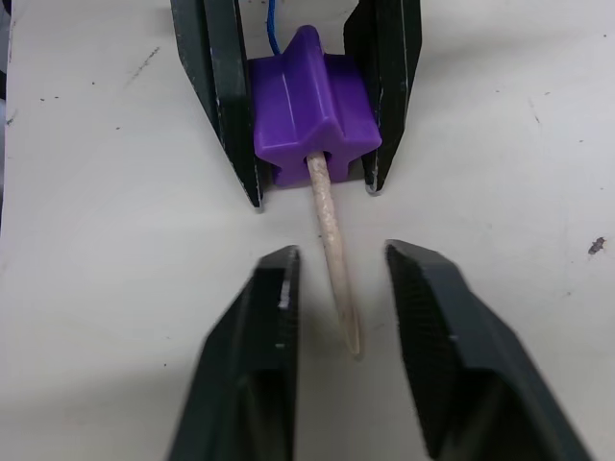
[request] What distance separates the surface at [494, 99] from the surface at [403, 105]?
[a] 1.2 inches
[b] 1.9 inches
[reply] [b]
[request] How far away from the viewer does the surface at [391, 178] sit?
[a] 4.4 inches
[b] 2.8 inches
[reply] [a]
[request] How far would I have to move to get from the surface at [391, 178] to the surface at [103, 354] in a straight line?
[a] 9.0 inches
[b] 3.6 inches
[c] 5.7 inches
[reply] [b]
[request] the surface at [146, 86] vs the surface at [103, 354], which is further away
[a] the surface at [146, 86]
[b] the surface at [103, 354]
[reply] [a]
